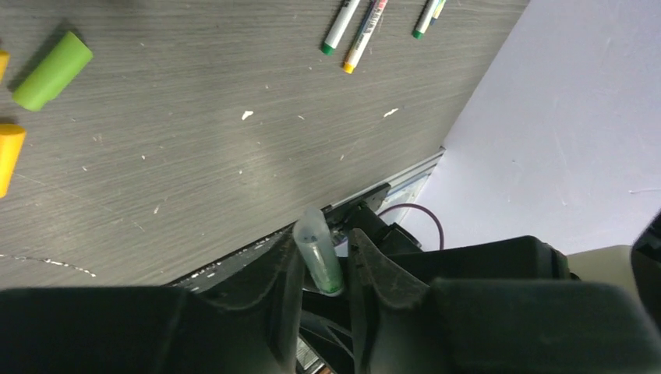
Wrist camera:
| the yellow cap at [12, 134] horizontal offset from tool tip (mm) | 149 left |
| the pen at [331, 44] horizontal offset from tool tip (mm) | 3 right |
